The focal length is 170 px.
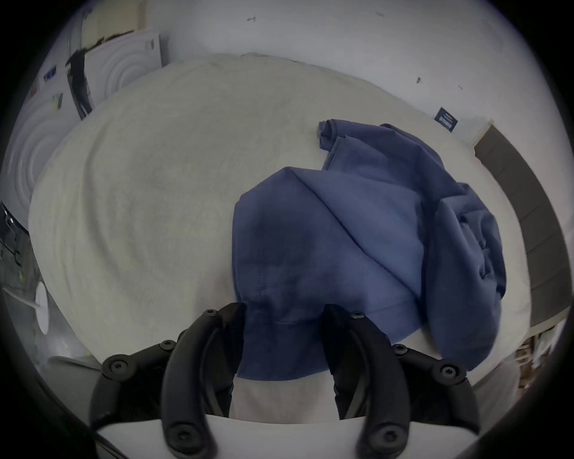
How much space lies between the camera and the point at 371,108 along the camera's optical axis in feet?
0.984

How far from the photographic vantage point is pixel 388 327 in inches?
5.23

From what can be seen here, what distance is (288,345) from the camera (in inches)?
4.62

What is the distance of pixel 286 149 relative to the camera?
0.548ft

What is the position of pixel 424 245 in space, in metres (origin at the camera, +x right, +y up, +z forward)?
(0.165, -0.019, 0.163)

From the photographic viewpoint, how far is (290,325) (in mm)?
124

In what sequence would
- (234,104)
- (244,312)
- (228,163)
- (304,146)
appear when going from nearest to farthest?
1. (244,312)
2. (228,163)
3. (304,146)
4. (234,104)

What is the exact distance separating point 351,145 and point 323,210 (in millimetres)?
113

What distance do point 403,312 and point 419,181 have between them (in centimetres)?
17.1

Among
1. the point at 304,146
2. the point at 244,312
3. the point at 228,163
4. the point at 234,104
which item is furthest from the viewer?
the point at 234,104

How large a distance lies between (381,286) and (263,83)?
0.411 m

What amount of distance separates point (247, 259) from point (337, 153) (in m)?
0.157

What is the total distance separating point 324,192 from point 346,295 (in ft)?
0.300

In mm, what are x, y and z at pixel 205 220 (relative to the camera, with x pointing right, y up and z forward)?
(-63, 8, 122)

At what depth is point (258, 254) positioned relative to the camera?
0.139 m

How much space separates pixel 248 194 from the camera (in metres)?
0.131

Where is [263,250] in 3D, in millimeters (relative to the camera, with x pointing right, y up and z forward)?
(-20, -17, 141)

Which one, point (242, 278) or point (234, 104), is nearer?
point (242, 278)

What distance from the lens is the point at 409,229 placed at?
16.6cm

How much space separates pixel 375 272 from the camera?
0.451ft

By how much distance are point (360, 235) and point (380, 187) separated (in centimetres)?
9.1

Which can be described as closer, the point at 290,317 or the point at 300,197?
the point at 290,317
